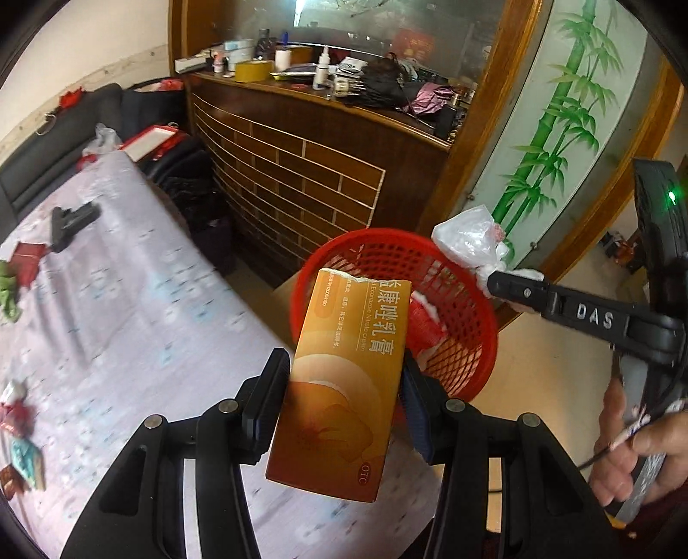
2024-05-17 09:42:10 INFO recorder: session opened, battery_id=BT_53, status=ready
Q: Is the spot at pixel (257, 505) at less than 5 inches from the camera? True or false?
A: False
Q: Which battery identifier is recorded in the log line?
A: BT_53
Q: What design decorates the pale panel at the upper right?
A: Green bamboo stalks and leaves.
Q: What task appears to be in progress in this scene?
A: Placing a box into a basket.
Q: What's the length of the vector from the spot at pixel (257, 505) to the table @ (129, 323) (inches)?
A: The distance of the spot at pixel (257, 505) from the table @ (129, 323) is about 8.8 inches.
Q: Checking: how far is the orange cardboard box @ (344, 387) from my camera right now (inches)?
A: Relative to the camera, the orange cardboard box @ (344, 387) sits at a depth of 3.9 inches.
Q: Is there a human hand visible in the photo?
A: Yes, at the right edge.
